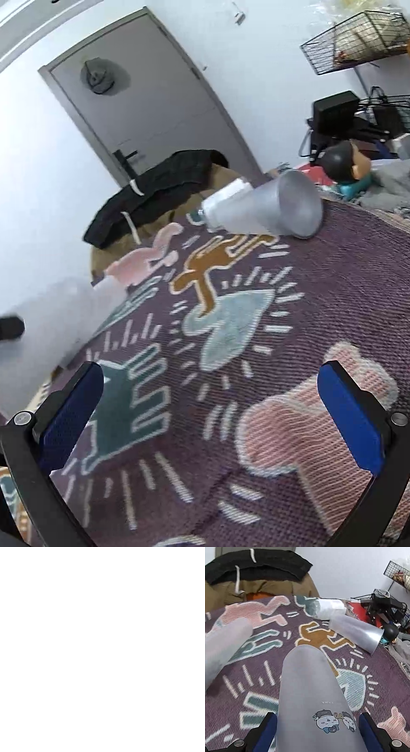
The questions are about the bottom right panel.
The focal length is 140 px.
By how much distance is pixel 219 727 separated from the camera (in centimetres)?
18.7

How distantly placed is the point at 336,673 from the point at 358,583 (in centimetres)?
86.0

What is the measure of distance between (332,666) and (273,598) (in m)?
0.276

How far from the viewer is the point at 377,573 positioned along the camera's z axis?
2.511 feet

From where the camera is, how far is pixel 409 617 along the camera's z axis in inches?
22.01

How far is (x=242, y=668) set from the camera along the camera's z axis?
279 mm

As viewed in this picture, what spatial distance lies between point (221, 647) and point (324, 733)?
0.242 metres

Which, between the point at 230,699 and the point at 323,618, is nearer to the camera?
the point at 230,699

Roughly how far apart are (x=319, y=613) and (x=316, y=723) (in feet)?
1.189

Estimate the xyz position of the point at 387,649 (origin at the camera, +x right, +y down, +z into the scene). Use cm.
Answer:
(27.1, -0.9, 43.6)

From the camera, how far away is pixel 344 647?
1.291ft

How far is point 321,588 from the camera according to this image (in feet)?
4.165

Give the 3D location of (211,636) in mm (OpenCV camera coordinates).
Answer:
(-189, -35, 237)

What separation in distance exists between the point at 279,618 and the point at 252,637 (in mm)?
113

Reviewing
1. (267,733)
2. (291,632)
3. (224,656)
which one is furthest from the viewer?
(291,632)

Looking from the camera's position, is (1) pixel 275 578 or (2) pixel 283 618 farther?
(1) pixel 275 578

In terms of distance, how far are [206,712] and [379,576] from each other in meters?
1.036

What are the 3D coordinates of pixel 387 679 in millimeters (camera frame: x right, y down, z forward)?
(217, 75, 342)

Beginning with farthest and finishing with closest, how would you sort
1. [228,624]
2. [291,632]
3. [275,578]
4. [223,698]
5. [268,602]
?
1. [275,578]
2. [268,602]
3. [291,632]
4. [228,624]
5. [223,698]

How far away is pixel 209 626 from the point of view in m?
0.327

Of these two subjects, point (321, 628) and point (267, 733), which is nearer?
point (267, 733)

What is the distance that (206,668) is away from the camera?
0.649 ft

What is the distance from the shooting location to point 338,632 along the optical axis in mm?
420
